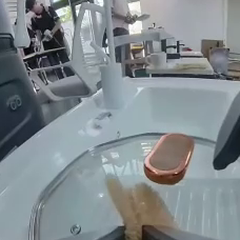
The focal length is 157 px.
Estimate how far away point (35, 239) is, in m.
0.130
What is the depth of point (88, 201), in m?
0.205
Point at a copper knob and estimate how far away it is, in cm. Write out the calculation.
Location: (169, 157)
Opposite edges: (149, 152), (188, 165)
Size in the image = sqrt((188 - 149)^2 + (165 - 152)^2) = 41 px
Real size ≈ 3.6 cm
Depth = focal length * real size / size in the image = 157 * 3.6 / 41 = 13.8 cm
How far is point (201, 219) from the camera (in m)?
0.178
